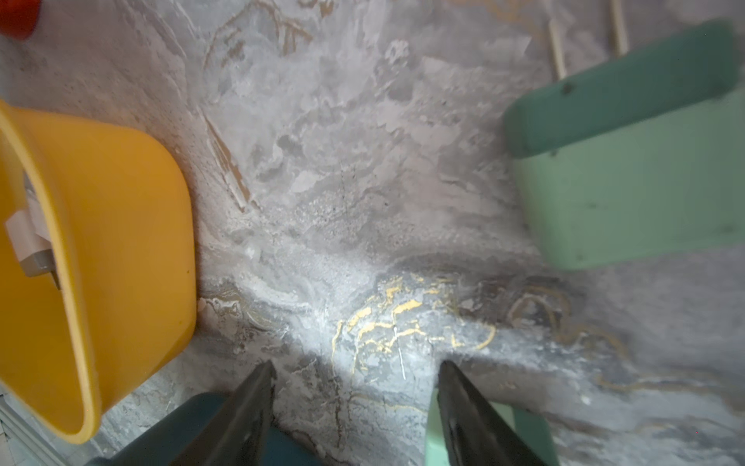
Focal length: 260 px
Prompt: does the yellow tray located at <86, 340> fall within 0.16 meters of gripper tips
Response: Yep.

